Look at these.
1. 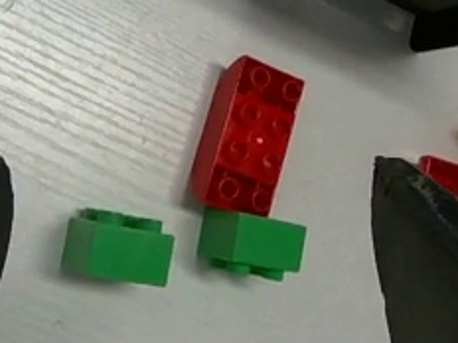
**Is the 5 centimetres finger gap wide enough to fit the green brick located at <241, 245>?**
Yes

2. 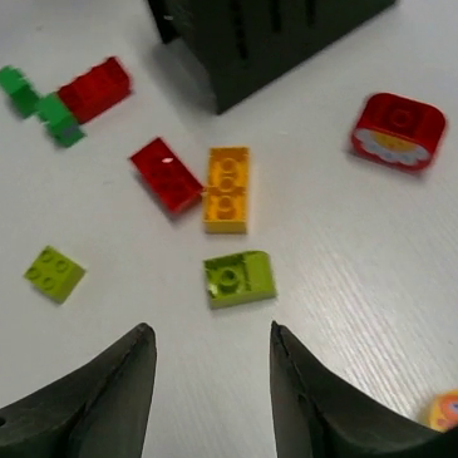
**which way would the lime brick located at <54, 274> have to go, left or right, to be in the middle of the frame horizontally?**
right

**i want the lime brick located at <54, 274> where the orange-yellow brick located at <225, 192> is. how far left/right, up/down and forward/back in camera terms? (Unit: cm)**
right by 13.0 / up by 6.1 / back by 0.2

